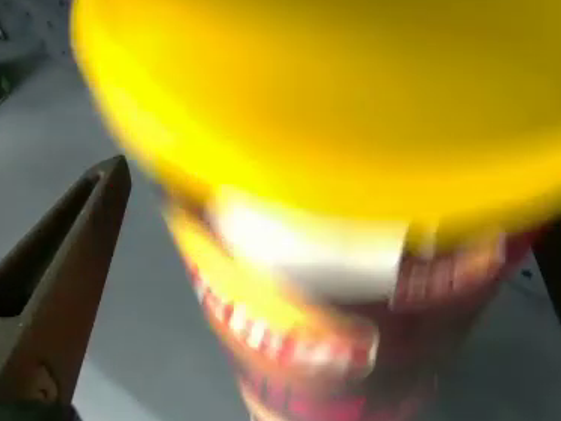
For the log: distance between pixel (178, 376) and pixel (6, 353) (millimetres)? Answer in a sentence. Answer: The distance from pixel (178, 376) to pixel (6, 353) is 175 millimeters.
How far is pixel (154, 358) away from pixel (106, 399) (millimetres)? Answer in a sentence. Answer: The distance from pixel (154, 358) to pixel (106, 399) is 27 millimeters.
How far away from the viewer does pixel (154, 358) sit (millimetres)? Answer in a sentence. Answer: The photo places pixel (154, 358) at a depth of 242 millimeters.
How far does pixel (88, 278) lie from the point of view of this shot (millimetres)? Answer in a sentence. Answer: Looking through the camera, pixel (88, 278) is about 100 millimeters away.
